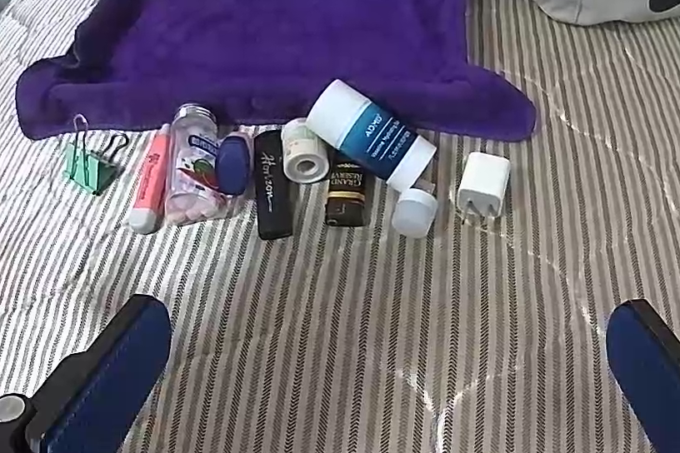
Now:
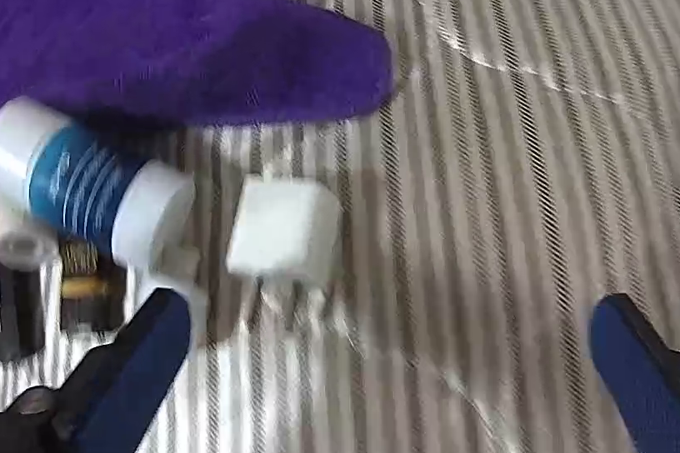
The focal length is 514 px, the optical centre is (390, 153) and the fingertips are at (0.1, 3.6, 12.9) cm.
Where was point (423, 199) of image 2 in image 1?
[546, 185]
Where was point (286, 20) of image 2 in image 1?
[496, 85]
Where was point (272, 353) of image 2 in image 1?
[466, 242]
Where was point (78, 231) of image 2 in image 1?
[376, 161]
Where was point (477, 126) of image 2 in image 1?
[573, 157]
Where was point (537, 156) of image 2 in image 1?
[601, 176]
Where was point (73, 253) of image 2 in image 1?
[343, 175]
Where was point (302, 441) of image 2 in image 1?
[480, 287]
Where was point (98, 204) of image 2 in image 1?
[394, 148]
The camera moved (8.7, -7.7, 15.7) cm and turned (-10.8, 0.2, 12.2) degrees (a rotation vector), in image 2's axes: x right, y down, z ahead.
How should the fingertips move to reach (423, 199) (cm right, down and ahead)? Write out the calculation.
In image 1: (546, 185)
Lens distortion: small
Corrected for the turn = (546, 185) rotated by (10.8, -0.2, -12.2) degrees = (539, 54)
Shift in y = 54 - 199 = -145 px
Pixels from centre = 54 - 153 = -99 px
Depth = (focal length * move down - pixels from centre * move ahead) / shift = (514 * (-7.7) - (-99) * 15.7) / (-145) = (-3957.8 - (-1554.3)) / (-145) = -2403.5 / (-145) = 16.6 cm
Right of the camera = (x - centre x) * depth / focal length = (423 - 390) * 16.6 / 514 = 1.1 cm
Down from the camera = (y - centre y) * depth / focal length = (199 - 153) * 16.6 / 514 = 1.5 cm
From the fingertips = (right, down, depth) - fingertips = (1.1, 1.5, 16.6) - (0.1, 3.6, 12.9) = (1.0, -2.1, 3.7) cm
Between the fingers? no
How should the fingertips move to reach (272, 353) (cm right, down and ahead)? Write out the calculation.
In image 1: (466, 242)
Lens distortion: large, but it mostly cancels out here
Corrected for the turn = (466, 242) rotated by (10.8, -0.2, -12.2) degrees = (470, 127)
Shift in y = 127 - 353 = -226 px
Pixels from centre = 127 - 153 = -26 px
Depth = (focal length * move down - pixels from centre * move ahead) / shift = (514 * (-7.7) - (-26) * 15.7) / (-226) = (-3957.8 - (-408.2)) / (-226) = -3549.6 / (-226) = 15.7 cm
Right of the camera ≈ -3.9 cm
Down from the camera ≈ 6.6 cm
From the fingertips = (right, down, depth) - fingertips = (-3.9, 6.6, 15.7) - (0.1, 3.6, 12.9) = (-4.0, 3.0, 2.8) cm
Between the fingers? no
